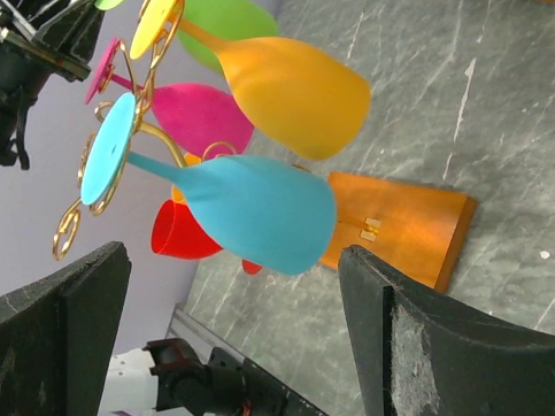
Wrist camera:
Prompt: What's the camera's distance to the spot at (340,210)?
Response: ~22.9 inches

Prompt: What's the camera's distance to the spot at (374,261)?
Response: ~4.9 inches

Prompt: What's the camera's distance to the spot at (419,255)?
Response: ~18.4 inches

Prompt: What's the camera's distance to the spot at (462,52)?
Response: ~20.8 inches

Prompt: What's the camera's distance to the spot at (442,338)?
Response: ~2.9 inches

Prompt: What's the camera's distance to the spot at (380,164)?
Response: ~22.7 inches

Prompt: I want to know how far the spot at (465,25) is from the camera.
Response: ~21.1 inches

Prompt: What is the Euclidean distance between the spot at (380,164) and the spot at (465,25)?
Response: ~7.4 inches

